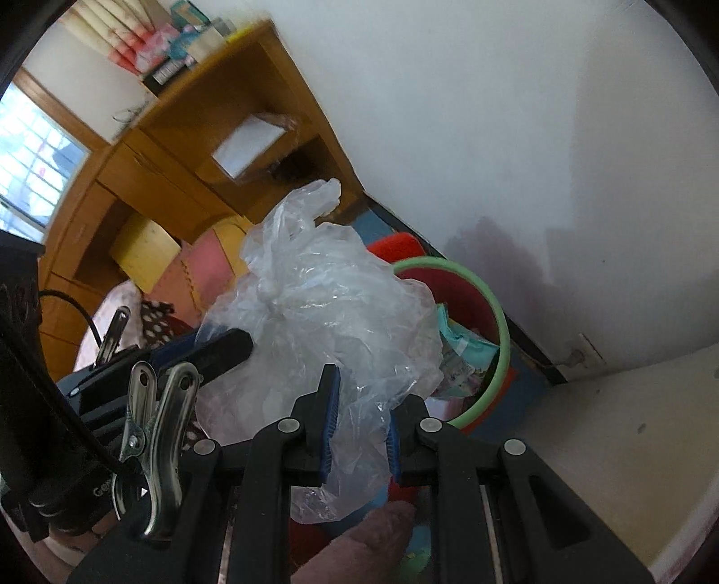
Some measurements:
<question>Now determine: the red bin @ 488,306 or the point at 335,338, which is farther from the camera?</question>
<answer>the red bin @ 488,306</answer>
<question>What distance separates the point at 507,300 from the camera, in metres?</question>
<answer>0.608 m</answer>
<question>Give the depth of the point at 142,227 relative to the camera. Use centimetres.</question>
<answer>134.6 cm</answer>
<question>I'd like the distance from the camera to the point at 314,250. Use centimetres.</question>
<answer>13.6 cm</answer>
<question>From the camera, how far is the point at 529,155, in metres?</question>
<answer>0.245 m</answer>
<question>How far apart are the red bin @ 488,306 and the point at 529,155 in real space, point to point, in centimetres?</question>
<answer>20.3 cm</answer>
